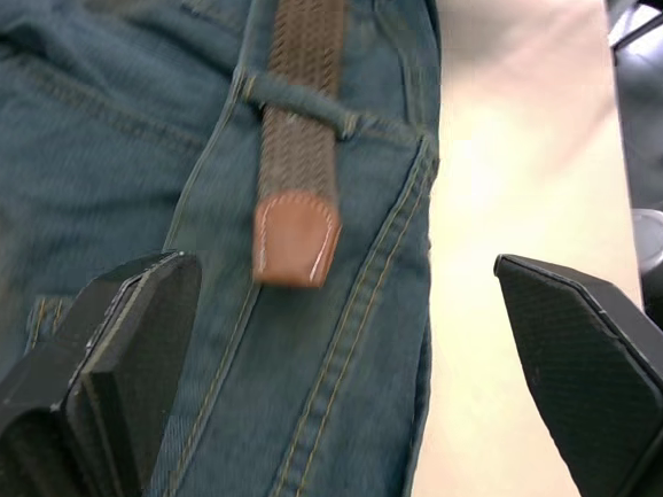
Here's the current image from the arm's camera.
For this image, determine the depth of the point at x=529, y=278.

Approximately 8.8 centimeters.

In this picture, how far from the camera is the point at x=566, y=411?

Approximately 7.7 centimeters.

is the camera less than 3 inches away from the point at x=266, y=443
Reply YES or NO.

NO.

